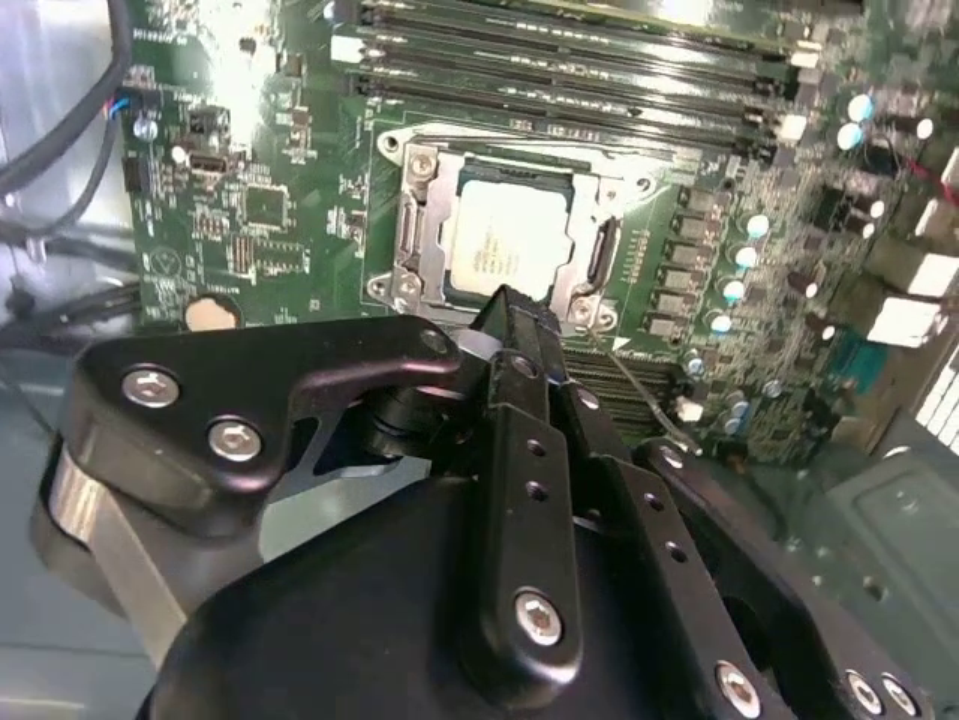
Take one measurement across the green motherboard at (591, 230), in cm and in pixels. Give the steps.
Real span: about 29.8 cm
Edges: (135, 230), (913, 230)
Span in the image = 913 - 135 = 778 px
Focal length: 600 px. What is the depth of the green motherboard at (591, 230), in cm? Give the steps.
Depth = focal length * real span / span in the image = 600 * 29.8 / 778 = 23.0 cm
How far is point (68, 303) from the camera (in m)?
0.253
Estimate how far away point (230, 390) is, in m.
0.079
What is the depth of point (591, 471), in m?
0.107
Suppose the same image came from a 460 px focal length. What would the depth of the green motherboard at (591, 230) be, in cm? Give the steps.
Depth = focal length * real span / span in the image = 460 * 29.8 / 778 = 17.6 cm
